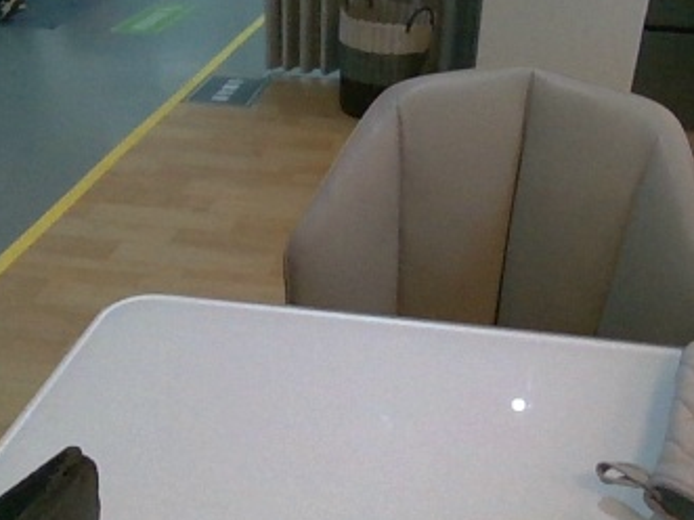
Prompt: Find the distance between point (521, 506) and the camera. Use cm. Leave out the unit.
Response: 57.6

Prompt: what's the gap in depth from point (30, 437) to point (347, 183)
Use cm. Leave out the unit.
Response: 26.3

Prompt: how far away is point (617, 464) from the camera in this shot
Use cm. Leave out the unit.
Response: 57.9

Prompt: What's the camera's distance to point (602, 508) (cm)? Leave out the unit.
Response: 57.4

